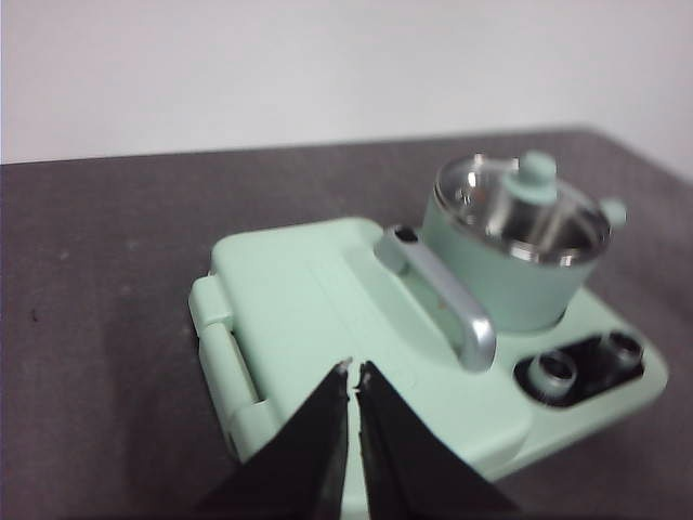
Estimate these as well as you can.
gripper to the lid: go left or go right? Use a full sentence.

The lid is positioned to the gripper's right.

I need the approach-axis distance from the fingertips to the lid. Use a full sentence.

In the pointing direction, the distance still to close between the jaws and the lid is 0.319 metres.

